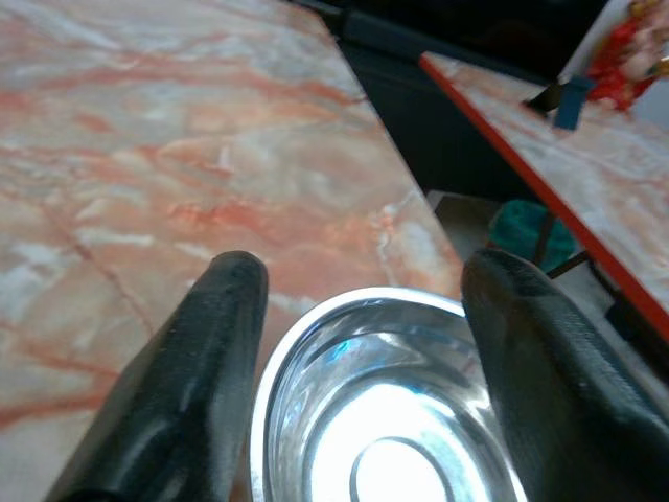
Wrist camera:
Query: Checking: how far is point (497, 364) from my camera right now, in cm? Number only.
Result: 8.3
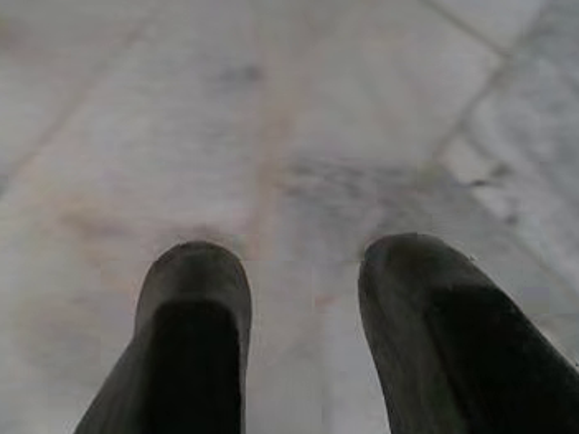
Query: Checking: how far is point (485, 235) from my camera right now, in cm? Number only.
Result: 69.2
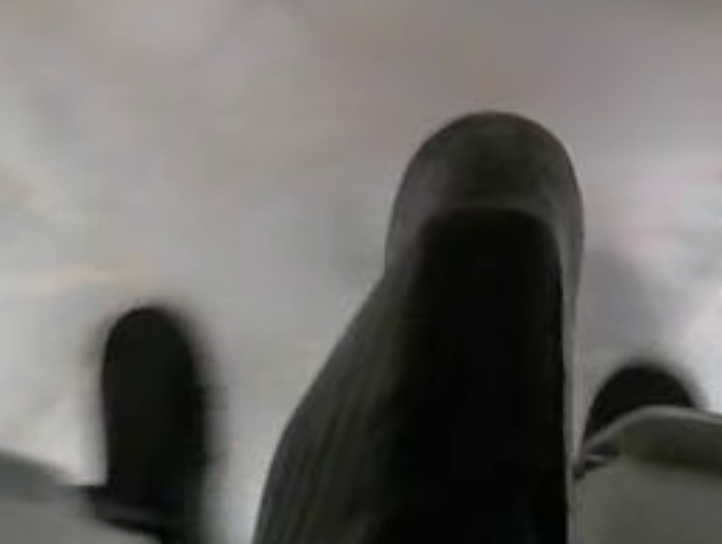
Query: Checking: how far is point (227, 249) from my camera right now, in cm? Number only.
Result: 65.8
